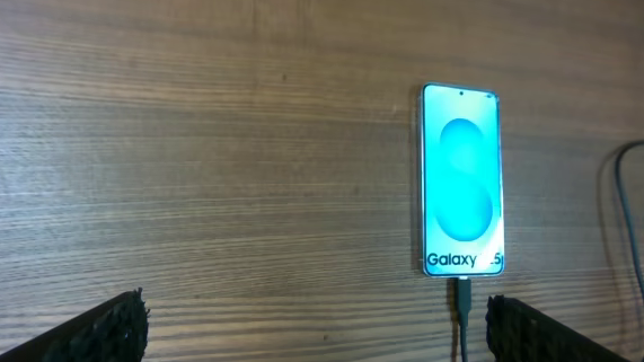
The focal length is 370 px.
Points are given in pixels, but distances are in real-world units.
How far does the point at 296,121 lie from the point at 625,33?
0.358 meters

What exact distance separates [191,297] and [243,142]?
103 mm

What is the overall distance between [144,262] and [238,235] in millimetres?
57

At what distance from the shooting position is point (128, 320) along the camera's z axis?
0.284ft

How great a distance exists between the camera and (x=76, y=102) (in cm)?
21.9

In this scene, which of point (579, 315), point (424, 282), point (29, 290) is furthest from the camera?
point (579, 315)

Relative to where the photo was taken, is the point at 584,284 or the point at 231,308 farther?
the point at 584,284

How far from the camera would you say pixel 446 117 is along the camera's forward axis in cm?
28.2

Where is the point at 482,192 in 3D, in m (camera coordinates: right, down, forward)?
(0.125, 0.009, 0.282)

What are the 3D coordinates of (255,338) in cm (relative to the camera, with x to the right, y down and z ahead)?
(-4.2, 10.1, 23.2)

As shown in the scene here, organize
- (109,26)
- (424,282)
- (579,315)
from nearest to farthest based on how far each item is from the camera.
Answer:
(109,26)
(424,282)
(579,315)

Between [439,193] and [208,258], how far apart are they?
17.0 centimetres

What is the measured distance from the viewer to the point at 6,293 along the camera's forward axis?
198mm

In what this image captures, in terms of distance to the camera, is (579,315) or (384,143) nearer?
(384,143)

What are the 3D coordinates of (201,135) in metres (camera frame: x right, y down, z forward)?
(-0.078, -0.029, 0.237)

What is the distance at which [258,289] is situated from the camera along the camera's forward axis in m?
0.236

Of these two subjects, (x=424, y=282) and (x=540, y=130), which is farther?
(x=540, y=130)

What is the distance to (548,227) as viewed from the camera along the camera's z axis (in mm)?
308

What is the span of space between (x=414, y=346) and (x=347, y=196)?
11.9cm

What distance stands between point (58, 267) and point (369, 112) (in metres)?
0.221

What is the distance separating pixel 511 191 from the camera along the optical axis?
0.301 m

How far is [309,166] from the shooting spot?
25.5 cm

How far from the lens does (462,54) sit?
304 millimetres
